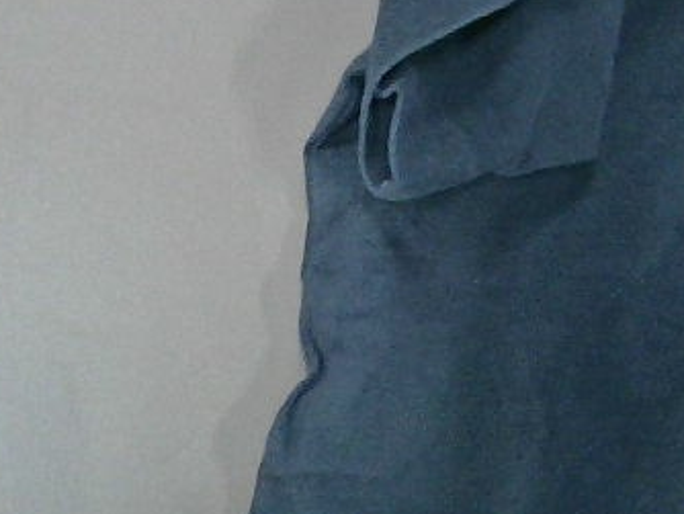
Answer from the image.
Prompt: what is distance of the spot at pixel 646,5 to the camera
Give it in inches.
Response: ~10.1 inches.

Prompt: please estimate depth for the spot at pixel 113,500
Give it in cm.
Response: ~21.4 centimetres.

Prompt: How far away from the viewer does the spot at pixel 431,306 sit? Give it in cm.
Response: ~23.3 centimetres.

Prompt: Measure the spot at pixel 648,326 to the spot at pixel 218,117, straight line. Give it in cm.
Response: ~12.1 centimetres.

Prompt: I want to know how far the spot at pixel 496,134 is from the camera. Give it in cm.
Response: ~22.6 centimetres.

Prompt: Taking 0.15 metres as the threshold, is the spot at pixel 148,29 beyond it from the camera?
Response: Yes.

